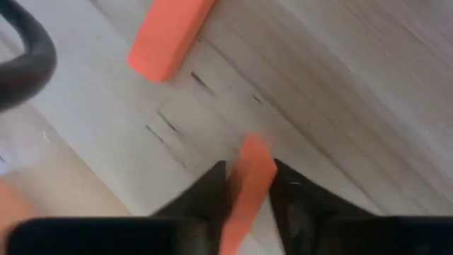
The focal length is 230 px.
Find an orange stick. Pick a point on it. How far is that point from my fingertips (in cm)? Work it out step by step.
Where the fingertips would meet: at (249, 169), depth ~ 11.0 cm
Orange stick: at (175, 18), depth ~ 9.0 cm
Ahead = object depth - fingertip depth = 9.0 - 11.0 = -2.0 cm
Right of the fingertips ~ -3.1 cm
Down from the fingertips ~ -6.3 cm
Straight-line distance = sqrt(ahead**2 + right**2 + down**2) = sqrt((-2.0)**2 + (-3.1)**2 + (-6.3)**2) = 7.3 cm
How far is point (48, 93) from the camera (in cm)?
11.4
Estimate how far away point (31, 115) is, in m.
0.118
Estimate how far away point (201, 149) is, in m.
0.101
